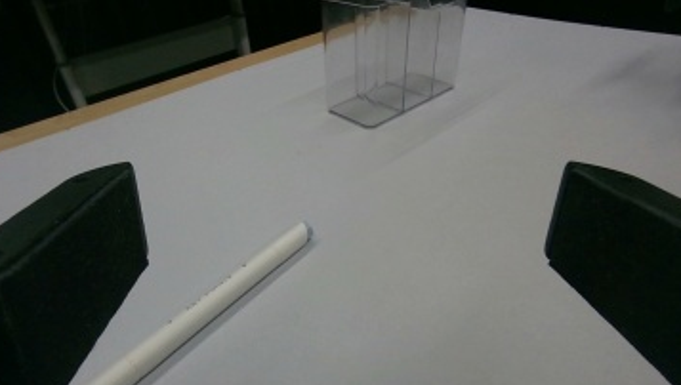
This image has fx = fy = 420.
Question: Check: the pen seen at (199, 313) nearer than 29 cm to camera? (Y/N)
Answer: Y

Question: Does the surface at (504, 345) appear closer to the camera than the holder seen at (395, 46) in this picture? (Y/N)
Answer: Y

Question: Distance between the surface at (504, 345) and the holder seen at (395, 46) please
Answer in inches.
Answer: Around 9.6 in.

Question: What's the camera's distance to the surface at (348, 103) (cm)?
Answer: 38.0 cm.

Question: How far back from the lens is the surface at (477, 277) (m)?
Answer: About 0.229 m from the camera.

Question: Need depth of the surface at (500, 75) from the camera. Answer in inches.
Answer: 17.9 in from the camera.

